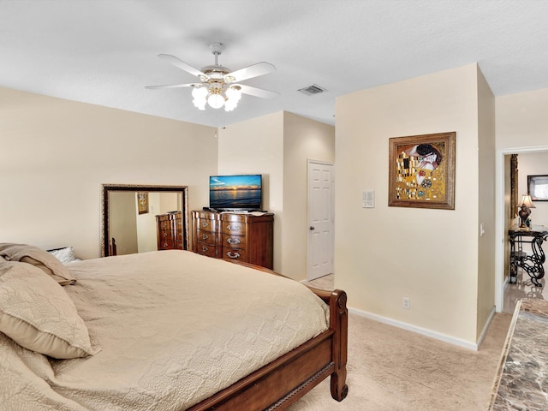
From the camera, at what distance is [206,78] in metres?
2.35

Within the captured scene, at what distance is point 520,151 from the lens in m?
3.47

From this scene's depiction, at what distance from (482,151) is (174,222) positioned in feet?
14.1

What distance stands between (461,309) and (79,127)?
4.95 metres

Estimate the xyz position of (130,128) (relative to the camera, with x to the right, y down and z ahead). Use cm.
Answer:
(-211, -114, 445)

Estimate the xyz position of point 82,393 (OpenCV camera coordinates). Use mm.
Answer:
(-684, 672, 1081)

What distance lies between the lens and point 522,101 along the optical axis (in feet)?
11.3

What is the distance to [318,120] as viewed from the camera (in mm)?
5020

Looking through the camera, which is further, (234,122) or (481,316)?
(234,122)

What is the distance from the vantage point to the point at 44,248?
12.3ft

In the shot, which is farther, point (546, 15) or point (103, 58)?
point (103, 58)

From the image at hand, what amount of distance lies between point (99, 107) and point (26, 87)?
32.4 inches

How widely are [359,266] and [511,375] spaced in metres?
2.79

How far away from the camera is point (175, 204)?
16.5 ft

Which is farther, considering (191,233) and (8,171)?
(191,233)

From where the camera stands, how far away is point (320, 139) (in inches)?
203

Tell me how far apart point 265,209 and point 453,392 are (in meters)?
3.25

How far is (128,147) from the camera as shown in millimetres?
4457

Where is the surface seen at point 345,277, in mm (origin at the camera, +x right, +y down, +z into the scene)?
(878, 889, 3713)

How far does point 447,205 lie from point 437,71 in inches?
51.4

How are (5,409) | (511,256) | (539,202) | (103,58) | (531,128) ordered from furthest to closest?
(539,202) → (511,256) → (531,128) → (103,58) → (5,409)

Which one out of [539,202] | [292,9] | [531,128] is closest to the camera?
[292,9]

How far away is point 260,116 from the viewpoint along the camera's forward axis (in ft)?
15.6
